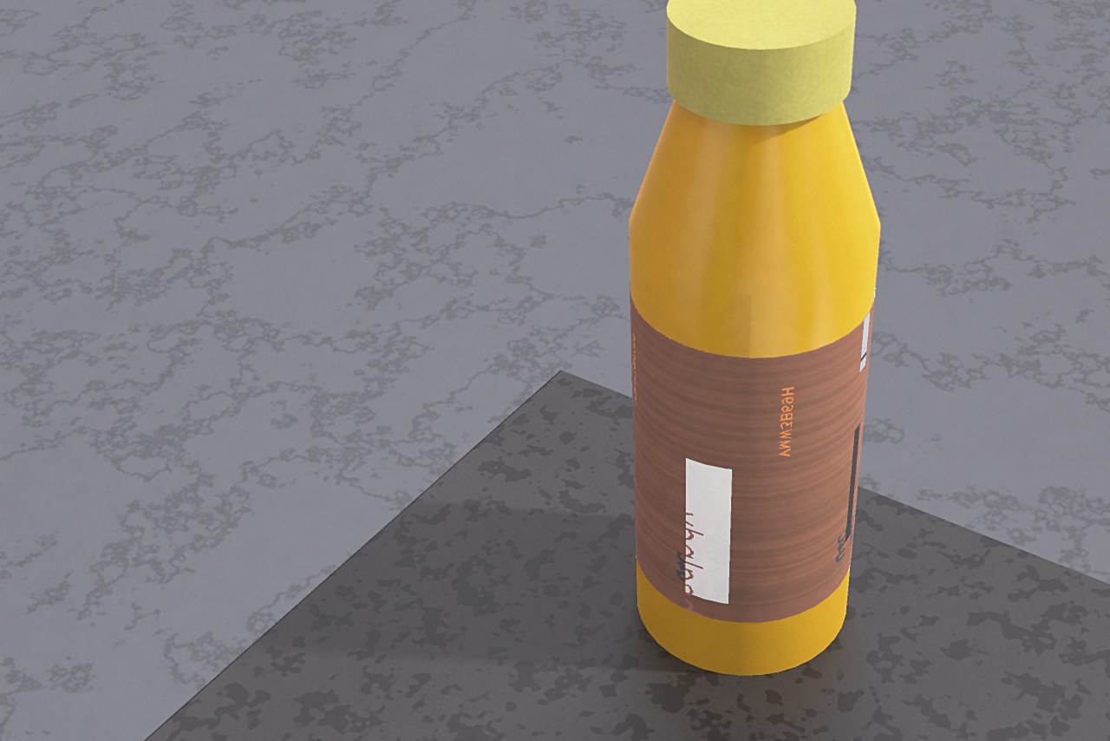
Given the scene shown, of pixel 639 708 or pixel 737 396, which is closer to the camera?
pixel 737 396

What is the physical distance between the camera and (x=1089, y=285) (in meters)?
1.932

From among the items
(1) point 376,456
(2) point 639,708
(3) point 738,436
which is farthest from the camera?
(1) point 376,456

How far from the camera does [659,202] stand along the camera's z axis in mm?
267

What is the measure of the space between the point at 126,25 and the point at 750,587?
2559mm

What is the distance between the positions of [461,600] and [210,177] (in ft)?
6.528

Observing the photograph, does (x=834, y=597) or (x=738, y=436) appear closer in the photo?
(x=738, y=436)

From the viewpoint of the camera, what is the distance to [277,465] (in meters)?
1.732

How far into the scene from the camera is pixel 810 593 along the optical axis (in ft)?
1.005

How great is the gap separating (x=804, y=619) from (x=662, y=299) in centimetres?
7.8

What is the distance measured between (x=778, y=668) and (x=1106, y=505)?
55.33 inches

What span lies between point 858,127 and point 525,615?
2.029 m

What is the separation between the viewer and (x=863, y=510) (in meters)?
0.353

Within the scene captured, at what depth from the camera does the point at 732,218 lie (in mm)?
258

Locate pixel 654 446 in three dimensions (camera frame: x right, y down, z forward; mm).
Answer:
(18, 14, 293)

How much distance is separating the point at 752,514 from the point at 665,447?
0.020 metres

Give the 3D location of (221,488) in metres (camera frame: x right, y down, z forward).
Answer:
(-0.357, 0.126, 1.706)

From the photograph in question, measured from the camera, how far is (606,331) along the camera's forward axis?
6.241 feet

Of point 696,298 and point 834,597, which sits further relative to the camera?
point 834,597

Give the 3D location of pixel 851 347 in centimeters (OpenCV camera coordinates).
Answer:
(5.1, -0.4, 27.6)

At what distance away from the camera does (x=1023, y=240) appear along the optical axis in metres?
2.018

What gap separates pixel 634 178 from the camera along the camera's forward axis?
218.7cm

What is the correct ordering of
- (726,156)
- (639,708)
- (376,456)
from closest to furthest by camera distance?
1. (726,156)
2. (639,708)
3. (376,456)
